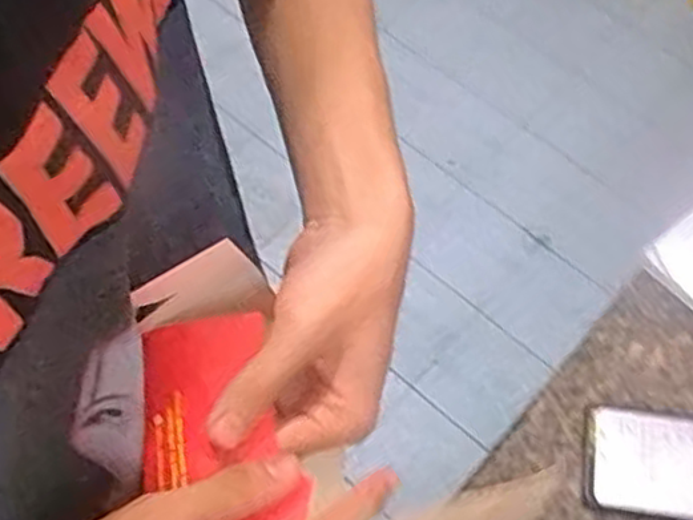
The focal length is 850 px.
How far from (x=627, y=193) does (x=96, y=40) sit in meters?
1.603

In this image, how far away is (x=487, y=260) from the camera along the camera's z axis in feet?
5.626

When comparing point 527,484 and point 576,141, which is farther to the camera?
point 576,141

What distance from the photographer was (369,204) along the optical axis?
0.402 metres

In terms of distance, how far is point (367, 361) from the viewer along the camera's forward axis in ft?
1.244

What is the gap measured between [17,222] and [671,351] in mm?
551

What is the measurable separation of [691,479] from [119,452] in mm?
433

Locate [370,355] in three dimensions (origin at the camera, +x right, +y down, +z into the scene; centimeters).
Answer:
(1.1, 4.3, 37.9)

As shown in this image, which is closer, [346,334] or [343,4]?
[346,334]

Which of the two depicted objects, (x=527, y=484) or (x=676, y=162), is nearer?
(x=527, y=484)

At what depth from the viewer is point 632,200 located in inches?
67.81

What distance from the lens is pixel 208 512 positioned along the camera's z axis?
0.332 metres

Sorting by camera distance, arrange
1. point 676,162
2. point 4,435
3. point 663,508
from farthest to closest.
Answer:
point 676,162, point 663,508, point 4,435

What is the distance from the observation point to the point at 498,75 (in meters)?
2.017

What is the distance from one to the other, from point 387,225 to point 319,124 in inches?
2.53

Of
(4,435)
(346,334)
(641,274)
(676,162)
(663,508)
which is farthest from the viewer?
(676,162)

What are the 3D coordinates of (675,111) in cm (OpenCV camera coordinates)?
(72.8, -33.0, 183.7)

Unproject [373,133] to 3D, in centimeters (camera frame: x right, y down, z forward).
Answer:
(1.3, -6.1, 41.1)

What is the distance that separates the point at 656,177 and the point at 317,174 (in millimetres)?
1481

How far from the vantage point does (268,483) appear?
0.346m

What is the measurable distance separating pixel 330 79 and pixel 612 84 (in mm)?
1673

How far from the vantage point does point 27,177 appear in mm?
253

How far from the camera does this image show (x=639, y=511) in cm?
60.5
